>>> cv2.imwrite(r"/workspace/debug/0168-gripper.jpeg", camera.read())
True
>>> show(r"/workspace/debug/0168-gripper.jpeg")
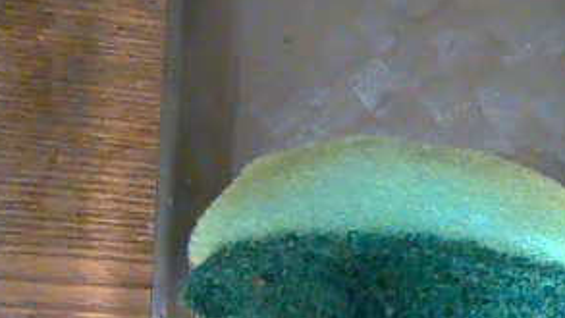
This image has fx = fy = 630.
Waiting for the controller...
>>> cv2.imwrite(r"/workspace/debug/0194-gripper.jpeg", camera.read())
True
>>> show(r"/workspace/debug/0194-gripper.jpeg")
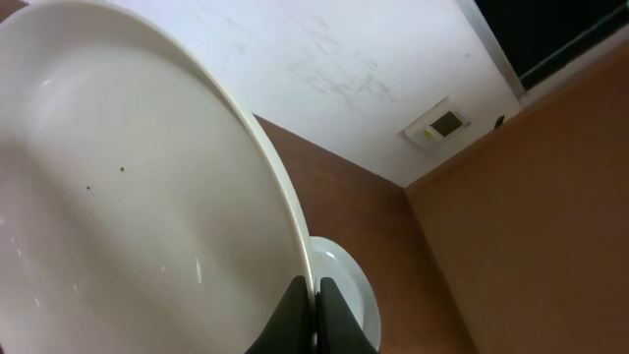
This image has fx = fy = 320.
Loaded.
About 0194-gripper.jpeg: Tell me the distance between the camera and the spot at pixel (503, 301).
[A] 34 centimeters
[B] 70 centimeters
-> [B] 70 centimeters
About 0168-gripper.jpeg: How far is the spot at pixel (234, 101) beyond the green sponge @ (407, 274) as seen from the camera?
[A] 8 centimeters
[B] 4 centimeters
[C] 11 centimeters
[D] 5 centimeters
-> [C] 11 centimeters
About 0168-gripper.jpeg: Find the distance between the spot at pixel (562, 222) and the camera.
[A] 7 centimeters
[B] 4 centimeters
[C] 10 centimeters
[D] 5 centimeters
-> [A] 7 centimeters
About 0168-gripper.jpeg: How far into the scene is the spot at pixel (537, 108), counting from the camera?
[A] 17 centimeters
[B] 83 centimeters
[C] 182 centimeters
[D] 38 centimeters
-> [A] 17 centimeters
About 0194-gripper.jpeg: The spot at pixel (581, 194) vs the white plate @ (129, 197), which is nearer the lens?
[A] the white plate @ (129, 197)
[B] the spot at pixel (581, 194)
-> [A] the white plate @ (129, 197)
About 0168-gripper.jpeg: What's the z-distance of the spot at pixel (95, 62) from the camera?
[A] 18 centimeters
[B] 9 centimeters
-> [A] 18 centimeters
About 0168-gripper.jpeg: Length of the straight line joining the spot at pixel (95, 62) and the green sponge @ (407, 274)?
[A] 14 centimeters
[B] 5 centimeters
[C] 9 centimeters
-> [A] 14 centimeters
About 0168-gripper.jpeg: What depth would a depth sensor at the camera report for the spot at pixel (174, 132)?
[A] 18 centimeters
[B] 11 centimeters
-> [A] 18 centimeters
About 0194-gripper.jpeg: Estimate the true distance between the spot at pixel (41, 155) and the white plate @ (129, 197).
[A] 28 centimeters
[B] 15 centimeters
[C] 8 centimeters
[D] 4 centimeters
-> [D] 4 centimeters
